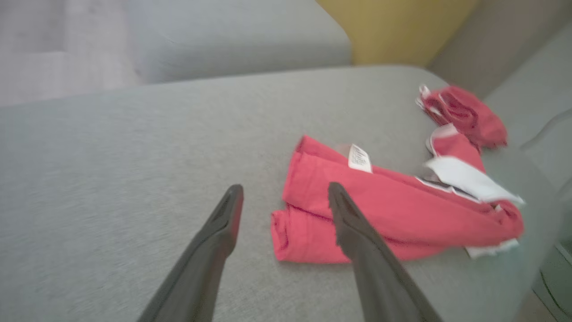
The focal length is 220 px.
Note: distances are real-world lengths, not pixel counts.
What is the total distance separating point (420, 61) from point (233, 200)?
900mm

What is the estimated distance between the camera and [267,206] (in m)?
0.225

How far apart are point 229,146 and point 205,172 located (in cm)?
4.5

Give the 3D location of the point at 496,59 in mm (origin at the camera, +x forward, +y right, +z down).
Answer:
(645, 653, -348)

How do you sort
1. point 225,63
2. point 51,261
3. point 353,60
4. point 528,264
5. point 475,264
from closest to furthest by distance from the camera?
point 51,261 → point 475,264 → point 528,264 → point 225,63 → point 353,60

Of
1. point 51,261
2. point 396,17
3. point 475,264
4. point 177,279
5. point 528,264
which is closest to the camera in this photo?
point 177,279

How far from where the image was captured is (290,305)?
0.184 m

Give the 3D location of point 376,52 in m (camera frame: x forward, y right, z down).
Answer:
(0.663, 0.277, -0.364)

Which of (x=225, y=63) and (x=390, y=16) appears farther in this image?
(x=390, y=16)

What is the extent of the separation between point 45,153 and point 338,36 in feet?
2.282

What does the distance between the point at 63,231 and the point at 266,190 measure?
0.580 feet

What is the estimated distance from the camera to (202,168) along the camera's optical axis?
23.3 centimetres

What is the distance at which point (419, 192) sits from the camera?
0.225 m

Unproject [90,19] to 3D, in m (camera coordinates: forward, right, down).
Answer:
(0.934, -0.890, -0.692)

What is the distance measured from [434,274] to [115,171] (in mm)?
357

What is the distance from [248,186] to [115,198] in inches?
4.79

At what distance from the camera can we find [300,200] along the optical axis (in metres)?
0.209

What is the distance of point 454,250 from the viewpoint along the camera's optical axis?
0.266 m

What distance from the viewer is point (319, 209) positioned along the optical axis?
0.678ft

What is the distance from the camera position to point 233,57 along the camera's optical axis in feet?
1.600

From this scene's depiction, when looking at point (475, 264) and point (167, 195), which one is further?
point (475, 264)

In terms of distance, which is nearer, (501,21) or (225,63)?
(225,63)

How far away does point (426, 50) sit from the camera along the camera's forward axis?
0.706 metres
